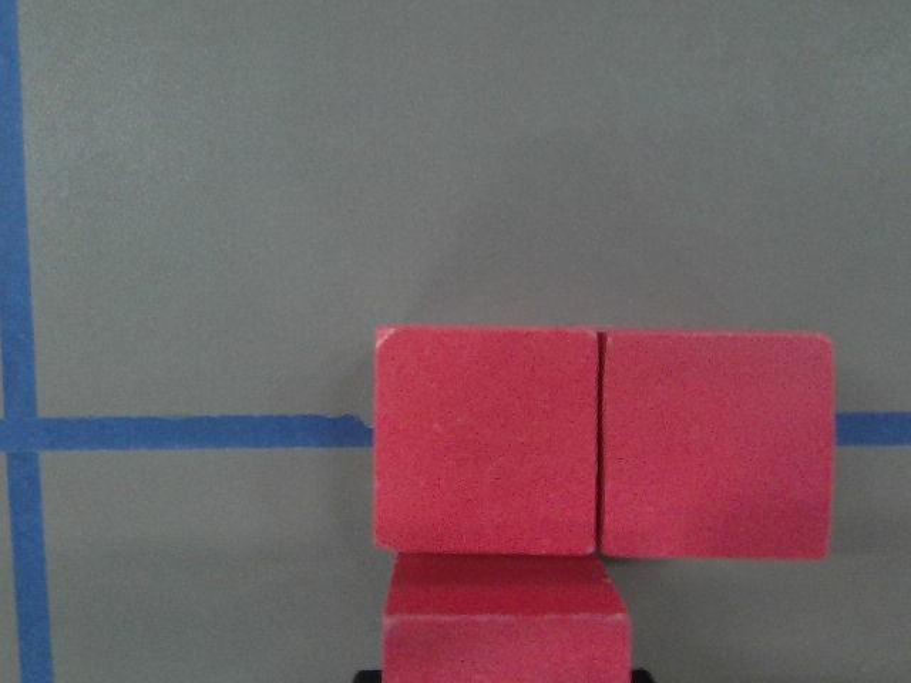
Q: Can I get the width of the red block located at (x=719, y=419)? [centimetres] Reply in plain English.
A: Edge to edge, the red block located at (x=719, y=419) spans 5.1 centimetres.
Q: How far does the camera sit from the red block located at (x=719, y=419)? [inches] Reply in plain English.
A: The depth of the red block located at (x=719, y=419) is 5.7 inches.
